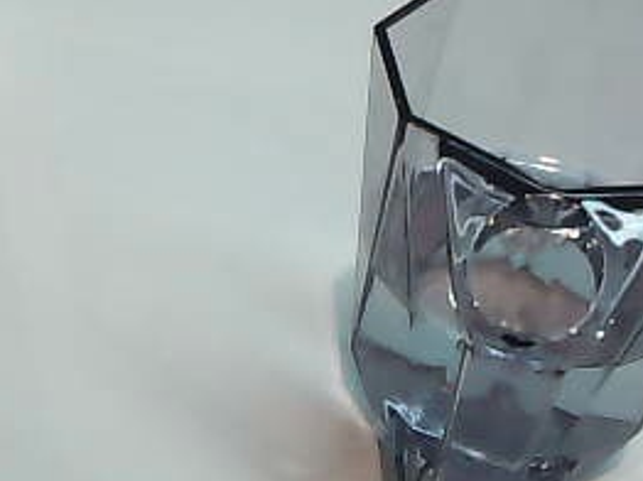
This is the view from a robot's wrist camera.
the point at (192,52) depth (from camera) = 40 cm.
the point at (384,131) distance from lens = 23 cm.
viewer distance to the point at (528,330) = 22 cm.
larger camera distance the point at (482,374) or the point at (84,428) = The point at (84,428).
viewer distance to the point at (460,347) = 23 cm.
distance camera to the point at (406,182) = 22 cm.
